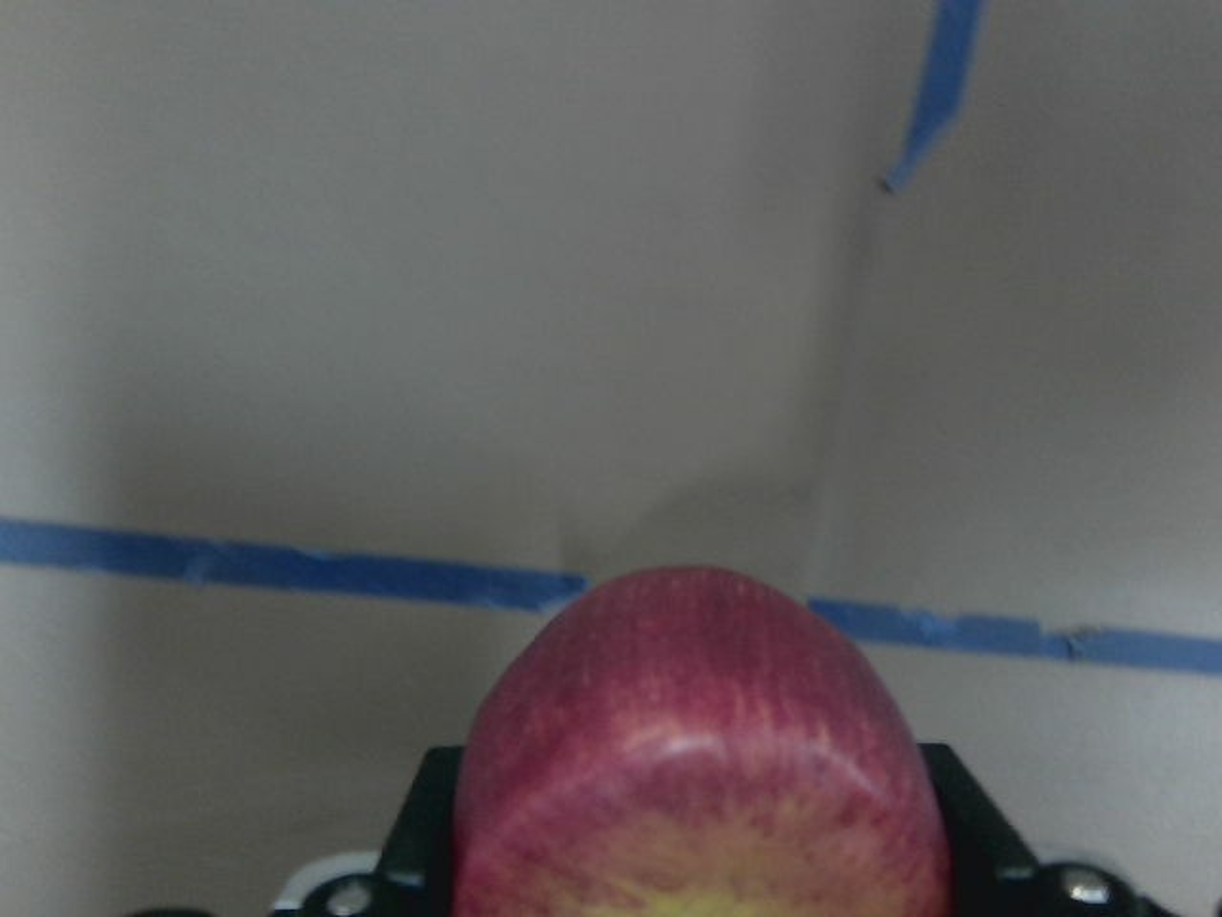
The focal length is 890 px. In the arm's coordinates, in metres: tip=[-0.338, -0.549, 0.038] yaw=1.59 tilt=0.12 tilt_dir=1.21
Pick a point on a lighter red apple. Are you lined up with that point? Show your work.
Lighter red apple: at (690, 753)
Going straight down, the gripper lands at: (684, 779)
Offset right in the picture ≈ -0.005 m
Offset up in the picture ≈ 0.022 m
Picture right, in the arm's axes = (cos(yaw), sin(yaw)) = (cos(1.59), sin(1.59)) = (-0.019, 1.000)
Picture up, in the arm's axes = (-sin(yaw), cos(yaw)) = (-1.000, -0.019)
Move = offset right × picture right + offset up × picture up = -0.005 × (-0.019, 1.000) + 0.022 × (-1.000, -0.019) = (-0.022, -0.005) m
New position = tip + move = (-0.338, -0.549) + (-0.022, -0.005) = (-0.360, -0.554) m
Length of the move = √((-0.022)² + (-0.005)²) = 0.023 m
Lined up (within 0.02 m)? 0.023 ≥ 0.02, so no
